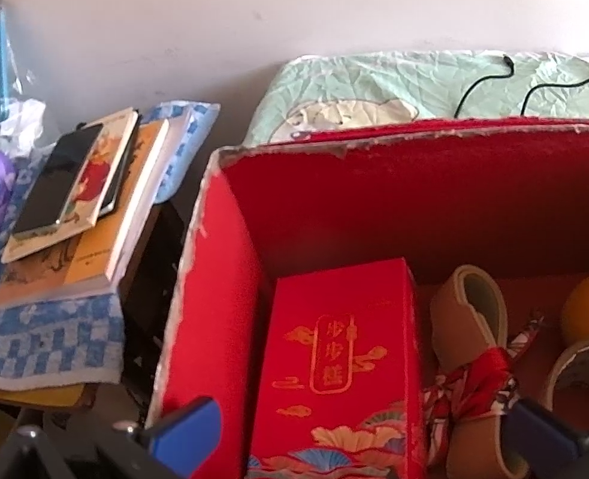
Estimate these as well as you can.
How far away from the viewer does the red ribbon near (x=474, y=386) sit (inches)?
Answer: 8.1in
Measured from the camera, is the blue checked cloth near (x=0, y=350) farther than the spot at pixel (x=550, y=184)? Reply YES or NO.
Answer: YES
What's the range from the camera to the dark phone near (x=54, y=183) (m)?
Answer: 0.463m
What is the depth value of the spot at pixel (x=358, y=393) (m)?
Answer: 0.206m
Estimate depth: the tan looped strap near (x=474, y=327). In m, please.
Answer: 0.221m
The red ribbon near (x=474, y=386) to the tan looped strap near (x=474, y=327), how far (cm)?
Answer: 3.2cm
